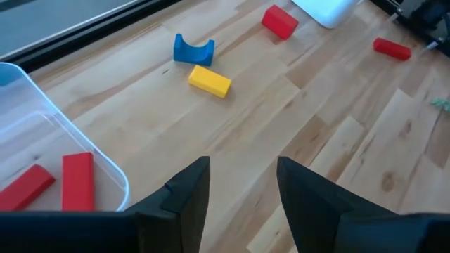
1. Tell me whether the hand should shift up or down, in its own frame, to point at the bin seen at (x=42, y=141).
down
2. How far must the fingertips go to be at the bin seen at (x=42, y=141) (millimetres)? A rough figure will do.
about 288 millimeters
